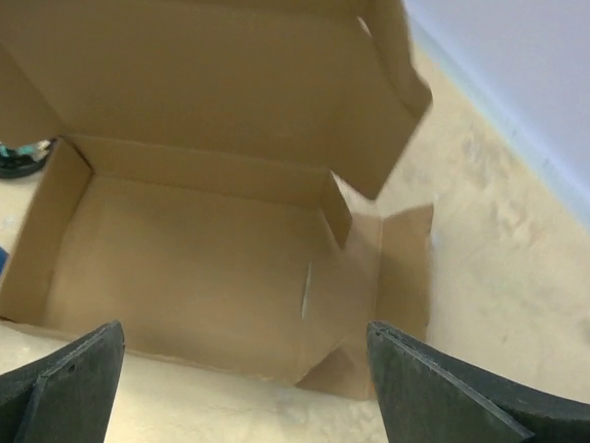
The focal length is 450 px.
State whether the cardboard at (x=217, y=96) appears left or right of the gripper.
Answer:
left
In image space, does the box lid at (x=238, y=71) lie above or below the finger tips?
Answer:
Above.
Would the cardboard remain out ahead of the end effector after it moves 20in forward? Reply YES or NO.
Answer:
NO.
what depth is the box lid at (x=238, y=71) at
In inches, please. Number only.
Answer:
11.5
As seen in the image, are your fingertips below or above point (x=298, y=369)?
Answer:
Above.
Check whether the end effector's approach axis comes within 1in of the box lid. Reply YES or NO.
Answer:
YES.
